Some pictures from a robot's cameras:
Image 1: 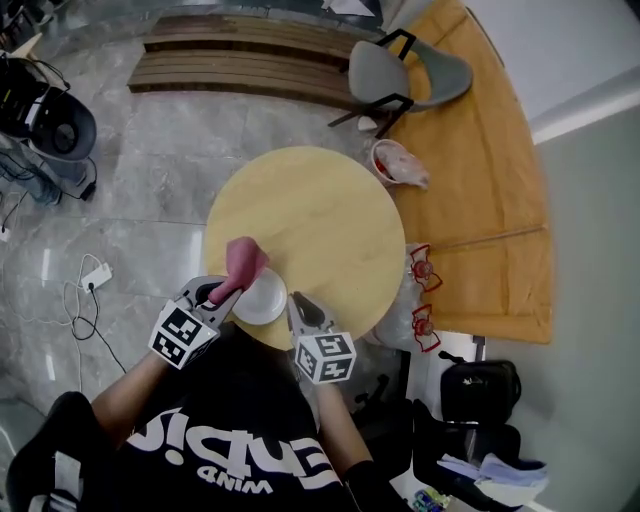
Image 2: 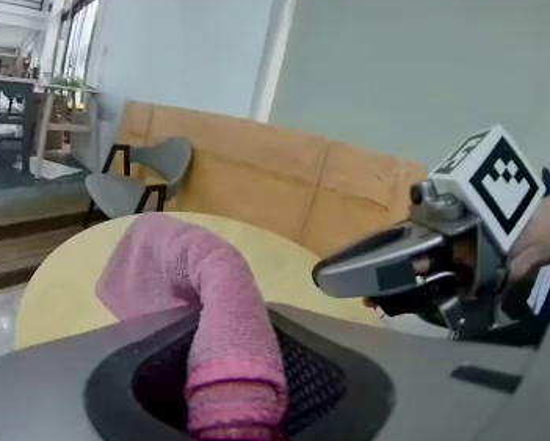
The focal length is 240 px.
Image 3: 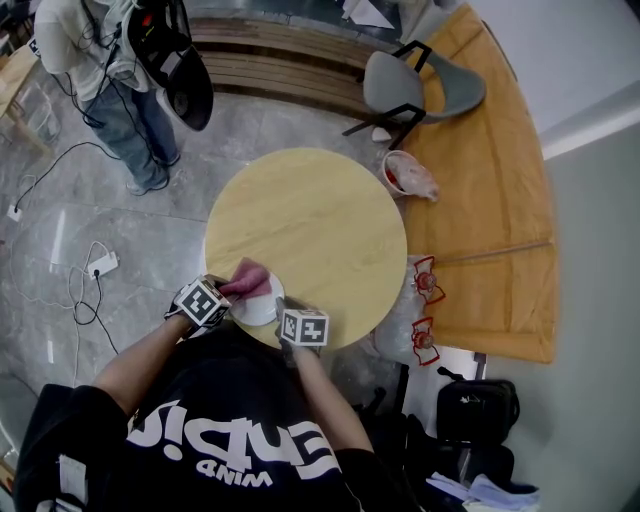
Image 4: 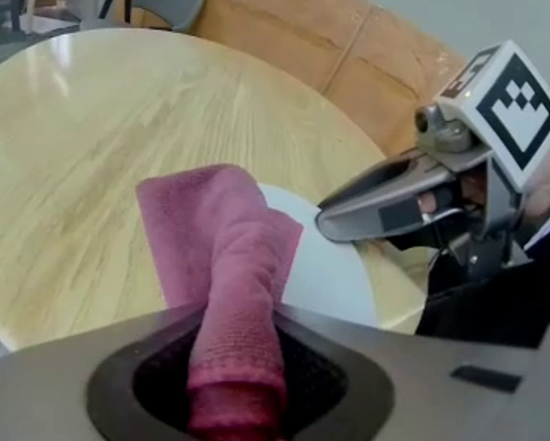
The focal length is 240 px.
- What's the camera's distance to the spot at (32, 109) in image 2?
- approximately 110.0 centimeters
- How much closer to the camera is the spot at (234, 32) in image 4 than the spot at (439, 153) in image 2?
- 15.4 centimeters
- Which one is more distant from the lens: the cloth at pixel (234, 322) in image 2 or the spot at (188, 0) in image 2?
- the spot at (188, 0) in image 2
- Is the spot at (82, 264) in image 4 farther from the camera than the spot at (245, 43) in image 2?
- nope
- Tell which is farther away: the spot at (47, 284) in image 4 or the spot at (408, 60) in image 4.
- the spot at (408, 60) in image 4
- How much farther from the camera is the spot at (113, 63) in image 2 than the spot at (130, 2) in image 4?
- 79.7 centimeters
